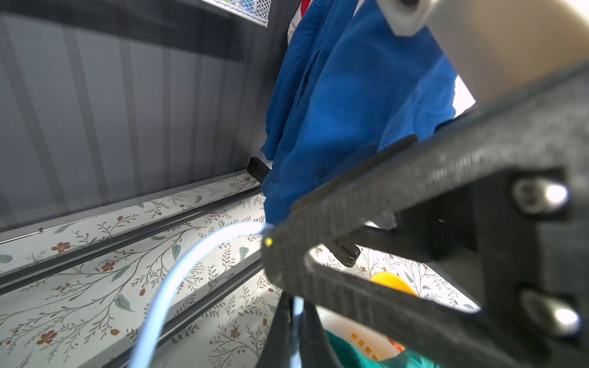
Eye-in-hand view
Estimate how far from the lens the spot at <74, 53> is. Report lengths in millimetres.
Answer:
approximately 275 millimetres
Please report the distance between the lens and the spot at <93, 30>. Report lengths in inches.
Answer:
approximately 10.9 inches
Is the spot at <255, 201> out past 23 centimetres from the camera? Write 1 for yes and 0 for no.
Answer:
1
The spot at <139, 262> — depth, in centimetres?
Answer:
approximately 33.5 centimetres
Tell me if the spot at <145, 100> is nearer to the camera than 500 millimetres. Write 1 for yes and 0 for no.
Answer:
1
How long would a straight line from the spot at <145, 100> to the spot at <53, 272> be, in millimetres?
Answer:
approximately 269 millimetres
